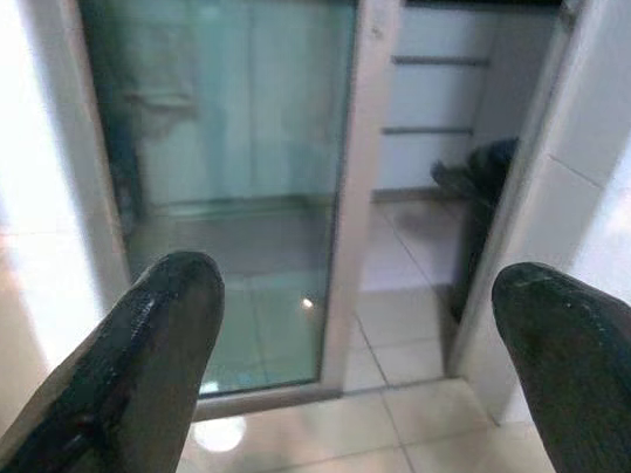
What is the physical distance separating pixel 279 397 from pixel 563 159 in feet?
2.13

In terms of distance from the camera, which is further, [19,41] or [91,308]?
[91,308]

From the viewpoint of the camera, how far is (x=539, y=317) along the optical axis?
8.5 centimetres

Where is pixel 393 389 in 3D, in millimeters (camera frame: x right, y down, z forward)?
(159, 310, 976)

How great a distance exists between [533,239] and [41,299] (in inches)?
26.64

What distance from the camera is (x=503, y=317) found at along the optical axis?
0.10 meters

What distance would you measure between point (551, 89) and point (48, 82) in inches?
24.89

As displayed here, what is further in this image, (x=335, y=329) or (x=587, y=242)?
(x=335, y=329)

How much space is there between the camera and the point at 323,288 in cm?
84.1

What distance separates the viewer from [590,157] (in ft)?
2.06

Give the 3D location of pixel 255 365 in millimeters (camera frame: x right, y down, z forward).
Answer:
(-114, 247, 921)

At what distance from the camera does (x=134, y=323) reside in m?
0.07

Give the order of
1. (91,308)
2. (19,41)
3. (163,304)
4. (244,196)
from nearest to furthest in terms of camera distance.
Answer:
(163,304)
(19,41)
(91,308)
(244,196)

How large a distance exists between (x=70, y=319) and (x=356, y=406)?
1.946 ft

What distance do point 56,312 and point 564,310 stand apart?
54.4cm

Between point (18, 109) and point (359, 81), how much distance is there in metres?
0.41

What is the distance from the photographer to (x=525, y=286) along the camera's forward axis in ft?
0.30

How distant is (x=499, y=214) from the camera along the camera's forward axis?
0.83 metres

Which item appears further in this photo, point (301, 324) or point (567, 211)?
point (301, 324)

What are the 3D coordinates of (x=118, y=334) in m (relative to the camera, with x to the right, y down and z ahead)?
(-0.028, 0.014, 0.068)

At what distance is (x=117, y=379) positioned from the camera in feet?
0.20

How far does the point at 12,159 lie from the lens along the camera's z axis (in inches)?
16.46

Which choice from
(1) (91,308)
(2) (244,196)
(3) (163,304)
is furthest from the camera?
(2) (244,196)
